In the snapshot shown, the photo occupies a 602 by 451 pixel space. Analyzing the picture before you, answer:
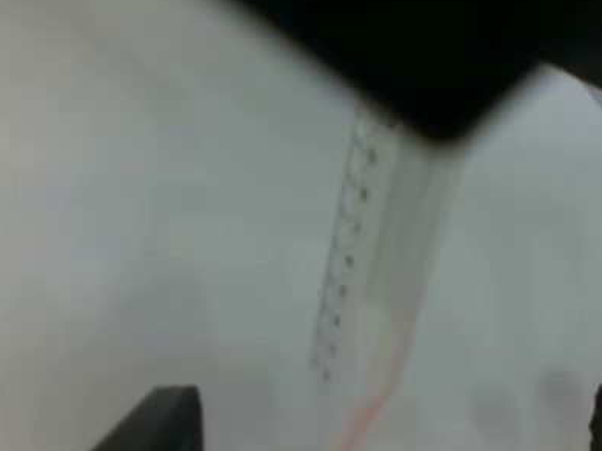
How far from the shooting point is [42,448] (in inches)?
12.75

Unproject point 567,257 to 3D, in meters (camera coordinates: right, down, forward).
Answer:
(0.134, 0.016, 0.466)

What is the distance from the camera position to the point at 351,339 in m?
0.393

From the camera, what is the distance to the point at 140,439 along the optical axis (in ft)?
0.342

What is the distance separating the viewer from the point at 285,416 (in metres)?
0.361

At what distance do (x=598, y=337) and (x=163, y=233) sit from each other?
209 mm

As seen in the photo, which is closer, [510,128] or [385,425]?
[385,425]

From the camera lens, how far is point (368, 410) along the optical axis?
0.374 m

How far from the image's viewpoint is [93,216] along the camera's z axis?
38.8 cm

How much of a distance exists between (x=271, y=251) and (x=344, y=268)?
0.110 ft

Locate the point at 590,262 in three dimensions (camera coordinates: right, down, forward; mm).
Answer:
(147, 19, 470)

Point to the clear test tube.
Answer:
(376, 274)

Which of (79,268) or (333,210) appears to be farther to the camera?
(333,210)

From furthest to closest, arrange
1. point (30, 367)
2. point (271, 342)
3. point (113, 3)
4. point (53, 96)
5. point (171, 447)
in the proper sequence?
point (113, 3) → point (53, 96) → point (271, 342) → point (30, 367) → point (171, 447)

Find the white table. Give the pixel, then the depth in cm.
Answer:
(59, 225), 38.0 cm

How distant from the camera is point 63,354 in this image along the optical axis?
347 mm

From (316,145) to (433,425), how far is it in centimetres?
15.0

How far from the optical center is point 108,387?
0.345 metres

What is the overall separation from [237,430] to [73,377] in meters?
0.062
